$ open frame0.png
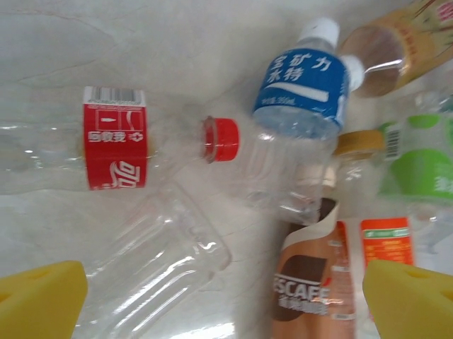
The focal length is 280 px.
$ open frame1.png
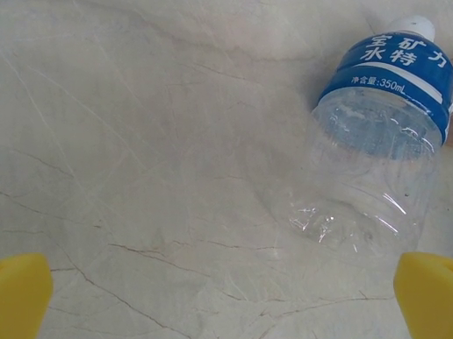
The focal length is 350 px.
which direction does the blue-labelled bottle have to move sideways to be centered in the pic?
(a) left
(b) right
(a)
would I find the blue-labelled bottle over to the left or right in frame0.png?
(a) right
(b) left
(a)
